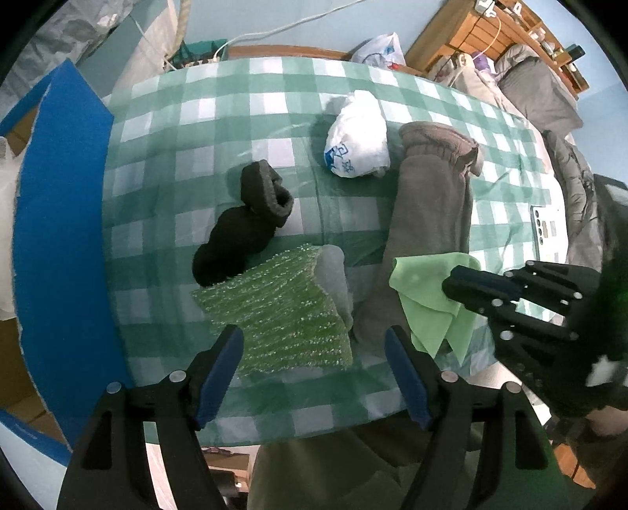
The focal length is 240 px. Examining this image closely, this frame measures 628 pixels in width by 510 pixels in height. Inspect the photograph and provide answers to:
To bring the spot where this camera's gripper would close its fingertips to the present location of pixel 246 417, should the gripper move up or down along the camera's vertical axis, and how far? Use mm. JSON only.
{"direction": "down", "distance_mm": 98}

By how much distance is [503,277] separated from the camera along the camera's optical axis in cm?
12.9

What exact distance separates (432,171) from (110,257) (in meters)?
0.278

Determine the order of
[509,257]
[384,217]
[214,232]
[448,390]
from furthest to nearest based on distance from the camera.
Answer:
[509,257]
[384,217]
[214,232]
[448,390]

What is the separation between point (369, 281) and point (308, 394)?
11.0 cm

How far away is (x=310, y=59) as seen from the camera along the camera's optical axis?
19.7 cm

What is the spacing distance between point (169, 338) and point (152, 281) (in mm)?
49

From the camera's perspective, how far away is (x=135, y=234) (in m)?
0.162

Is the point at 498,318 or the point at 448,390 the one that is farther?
the point at 498,318

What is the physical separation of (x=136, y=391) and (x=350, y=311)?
12.7cm

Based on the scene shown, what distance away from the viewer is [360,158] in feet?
0.536

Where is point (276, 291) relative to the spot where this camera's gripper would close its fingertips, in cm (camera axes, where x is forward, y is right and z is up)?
(0.6, -2.0, 1.9)

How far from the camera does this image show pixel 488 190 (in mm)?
234

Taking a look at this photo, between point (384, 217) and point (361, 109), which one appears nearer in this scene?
point (361, 109)

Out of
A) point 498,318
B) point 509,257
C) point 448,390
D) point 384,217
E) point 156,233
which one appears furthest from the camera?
point 509,257

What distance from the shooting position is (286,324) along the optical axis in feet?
0.445

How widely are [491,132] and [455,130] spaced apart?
19.5 cm

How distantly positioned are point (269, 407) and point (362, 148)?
220mm

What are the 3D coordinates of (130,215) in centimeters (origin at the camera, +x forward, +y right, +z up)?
(16.2, -15.7, 4.2)

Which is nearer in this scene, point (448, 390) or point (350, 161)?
point (448, 390)

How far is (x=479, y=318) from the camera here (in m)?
0.222

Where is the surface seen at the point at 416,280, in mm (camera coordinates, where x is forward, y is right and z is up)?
(157, 73, -12)

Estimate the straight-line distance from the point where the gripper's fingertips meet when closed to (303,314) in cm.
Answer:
0.8

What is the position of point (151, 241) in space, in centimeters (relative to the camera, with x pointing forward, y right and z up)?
(16.5, -13.2, 1.8)

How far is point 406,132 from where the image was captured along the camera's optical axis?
17.4cm

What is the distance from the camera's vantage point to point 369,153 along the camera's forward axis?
0.530 ft

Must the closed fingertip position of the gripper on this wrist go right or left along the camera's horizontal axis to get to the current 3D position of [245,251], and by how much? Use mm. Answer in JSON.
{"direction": "left", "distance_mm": 43}
